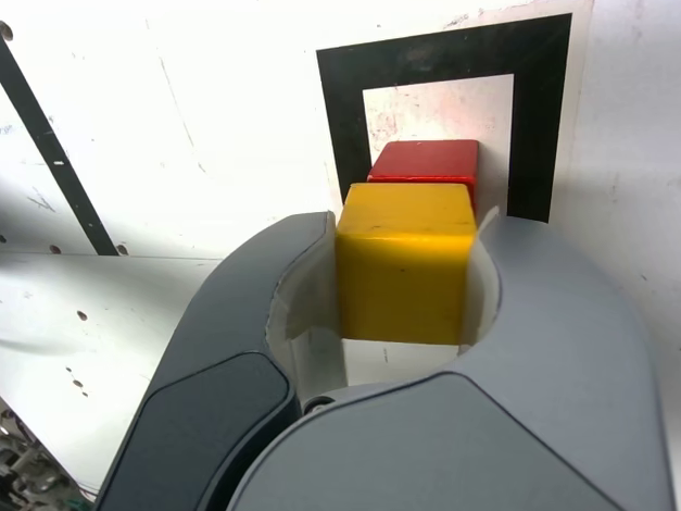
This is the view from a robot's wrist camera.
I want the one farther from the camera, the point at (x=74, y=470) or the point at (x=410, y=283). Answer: The more distant is the point at (x=74, y=470).
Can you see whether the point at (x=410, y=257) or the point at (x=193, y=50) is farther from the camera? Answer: The point at (x=193, y=50) is further.
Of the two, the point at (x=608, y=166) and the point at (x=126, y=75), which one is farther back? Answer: The point at (x=126, y=75) sits farther back.
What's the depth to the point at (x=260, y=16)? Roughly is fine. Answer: 7in.
